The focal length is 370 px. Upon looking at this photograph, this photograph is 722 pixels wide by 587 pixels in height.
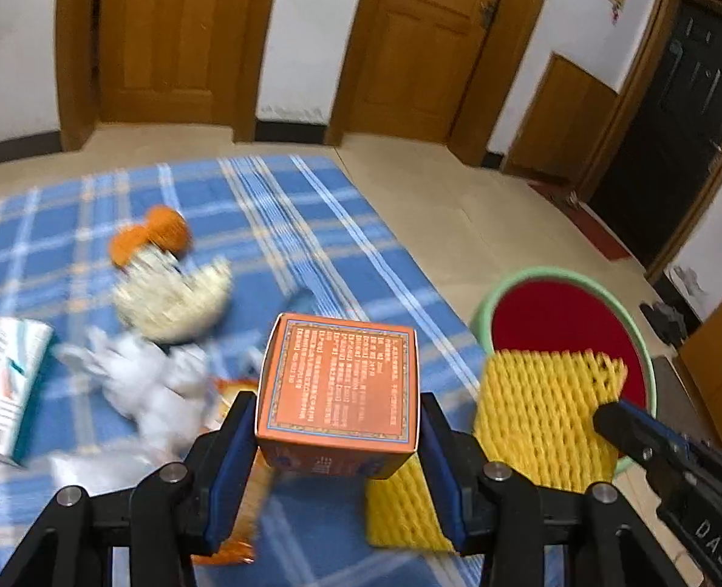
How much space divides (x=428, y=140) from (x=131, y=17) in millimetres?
1896

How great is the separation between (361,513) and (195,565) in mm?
88

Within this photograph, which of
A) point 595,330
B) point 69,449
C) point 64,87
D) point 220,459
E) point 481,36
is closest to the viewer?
point 220,459

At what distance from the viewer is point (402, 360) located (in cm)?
11.8

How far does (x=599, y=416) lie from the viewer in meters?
0.15

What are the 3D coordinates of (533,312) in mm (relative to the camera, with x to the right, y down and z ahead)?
(219, 22, 439)

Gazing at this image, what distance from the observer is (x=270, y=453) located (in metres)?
0.11

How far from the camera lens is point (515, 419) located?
17.6cm

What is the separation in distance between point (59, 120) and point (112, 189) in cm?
162.7

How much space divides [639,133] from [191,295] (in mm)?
2919

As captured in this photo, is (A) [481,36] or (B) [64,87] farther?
(A) [481,36]

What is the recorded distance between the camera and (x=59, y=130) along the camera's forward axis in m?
1.22

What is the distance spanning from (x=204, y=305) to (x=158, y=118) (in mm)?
1964

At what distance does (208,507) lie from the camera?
63 mm

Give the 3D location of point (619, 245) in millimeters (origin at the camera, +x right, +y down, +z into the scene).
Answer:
(1765, -336, 2093)

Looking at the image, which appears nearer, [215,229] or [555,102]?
[215,229]

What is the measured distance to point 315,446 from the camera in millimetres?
98

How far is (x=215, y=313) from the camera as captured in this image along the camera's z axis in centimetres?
20.5

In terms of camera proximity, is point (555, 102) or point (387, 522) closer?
point (387, 522)

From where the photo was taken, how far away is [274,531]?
15.1 cm

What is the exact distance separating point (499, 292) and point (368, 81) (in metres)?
1.84

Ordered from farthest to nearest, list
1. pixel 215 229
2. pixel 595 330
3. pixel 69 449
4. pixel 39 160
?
pixel 39 160, pixel 595 330, pixel 215 229, pixel 69 449

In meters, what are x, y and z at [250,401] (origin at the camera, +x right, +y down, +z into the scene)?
(-0.032, 0.032, 0.103)
